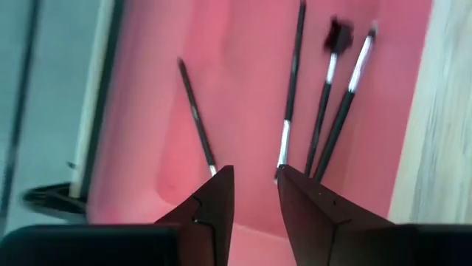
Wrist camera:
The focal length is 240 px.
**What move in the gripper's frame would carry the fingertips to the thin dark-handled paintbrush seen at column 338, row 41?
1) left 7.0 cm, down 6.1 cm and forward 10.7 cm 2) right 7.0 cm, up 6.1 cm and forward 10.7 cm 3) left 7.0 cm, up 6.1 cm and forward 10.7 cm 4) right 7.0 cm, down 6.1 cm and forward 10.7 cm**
2

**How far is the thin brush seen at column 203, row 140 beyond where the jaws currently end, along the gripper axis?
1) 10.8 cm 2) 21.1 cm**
1

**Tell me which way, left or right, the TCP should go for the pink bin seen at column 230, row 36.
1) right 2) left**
2

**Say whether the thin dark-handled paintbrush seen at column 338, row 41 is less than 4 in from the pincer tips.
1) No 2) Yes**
1

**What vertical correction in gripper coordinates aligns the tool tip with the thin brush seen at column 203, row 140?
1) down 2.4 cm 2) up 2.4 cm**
1

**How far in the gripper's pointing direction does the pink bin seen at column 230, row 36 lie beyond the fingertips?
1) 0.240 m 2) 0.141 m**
2

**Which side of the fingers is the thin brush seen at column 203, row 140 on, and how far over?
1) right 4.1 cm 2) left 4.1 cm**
2

